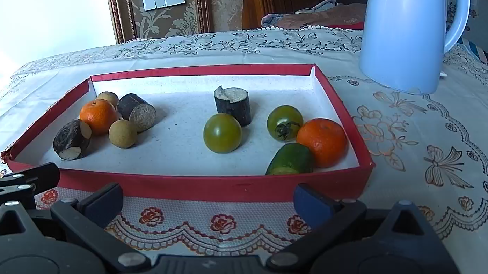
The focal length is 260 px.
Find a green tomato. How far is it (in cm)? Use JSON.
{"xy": [222, 132], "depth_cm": 21.3}
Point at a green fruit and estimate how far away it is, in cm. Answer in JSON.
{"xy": [291, 160], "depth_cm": 16.6}
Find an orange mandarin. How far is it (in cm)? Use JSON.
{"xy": [98, 115], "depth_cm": 26.0}
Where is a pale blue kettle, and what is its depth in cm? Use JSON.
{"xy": [412, 15], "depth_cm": 25.1}
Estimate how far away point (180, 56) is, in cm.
47.5
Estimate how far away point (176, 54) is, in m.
0.493
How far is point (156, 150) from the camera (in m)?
0.243
